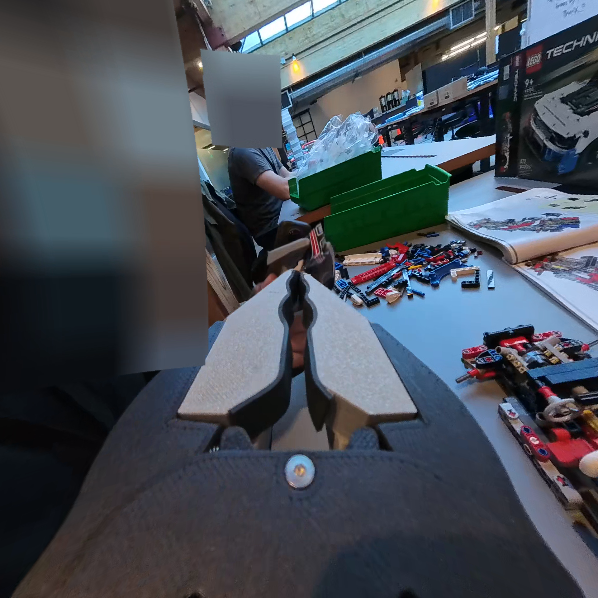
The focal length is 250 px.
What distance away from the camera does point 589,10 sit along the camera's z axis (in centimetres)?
191.3

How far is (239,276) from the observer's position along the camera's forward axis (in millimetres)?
1419

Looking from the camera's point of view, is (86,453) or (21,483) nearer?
(21,483)

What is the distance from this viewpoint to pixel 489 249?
0.436m

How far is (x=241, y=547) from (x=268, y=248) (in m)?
1.556

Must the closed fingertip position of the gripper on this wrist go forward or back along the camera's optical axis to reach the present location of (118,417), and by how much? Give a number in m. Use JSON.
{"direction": "forward", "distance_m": 0.093}

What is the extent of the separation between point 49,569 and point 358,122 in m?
0.943

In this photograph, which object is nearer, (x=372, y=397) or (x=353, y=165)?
(x=372, y=397)

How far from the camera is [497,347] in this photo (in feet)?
0.780

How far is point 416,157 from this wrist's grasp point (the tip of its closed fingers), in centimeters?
111.1

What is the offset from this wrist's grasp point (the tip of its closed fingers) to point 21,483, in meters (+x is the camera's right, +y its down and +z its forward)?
(-0.189, 0.140, 0.019)

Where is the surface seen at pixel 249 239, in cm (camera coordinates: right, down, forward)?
(-30.2, -36.2, 152.4)

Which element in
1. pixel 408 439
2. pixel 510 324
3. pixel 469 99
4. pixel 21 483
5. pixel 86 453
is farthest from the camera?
pixel 469 99

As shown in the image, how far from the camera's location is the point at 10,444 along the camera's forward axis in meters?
0.179

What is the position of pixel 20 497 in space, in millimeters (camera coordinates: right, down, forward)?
(-186, 133, 168)

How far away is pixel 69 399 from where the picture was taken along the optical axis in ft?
0.725

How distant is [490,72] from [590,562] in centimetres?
398.4

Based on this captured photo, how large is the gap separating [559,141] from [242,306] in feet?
2.499

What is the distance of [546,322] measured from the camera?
284 millimetres

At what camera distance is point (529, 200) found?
0.513 m

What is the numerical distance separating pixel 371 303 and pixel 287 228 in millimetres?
195

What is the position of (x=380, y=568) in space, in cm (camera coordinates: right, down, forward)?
(1.3, 4.2, 3.9)

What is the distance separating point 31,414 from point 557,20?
3.682m

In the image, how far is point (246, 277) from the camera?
58.05 inches

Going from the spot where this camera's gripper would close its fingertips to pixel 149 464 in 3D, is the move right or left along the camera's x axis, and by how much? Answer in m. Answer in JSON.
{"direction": "left", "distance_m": 0.032}

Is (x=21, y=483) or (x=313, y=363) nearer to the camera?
(x=313, y=363)

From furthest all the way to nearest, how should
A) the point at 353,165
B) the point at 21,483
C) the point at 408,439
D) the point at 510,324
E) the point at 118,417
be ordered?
1. the point at 353,165
2. the point at 510,324
3. the point at 118,417
4. the point at 21,483
5. the point at 408,439
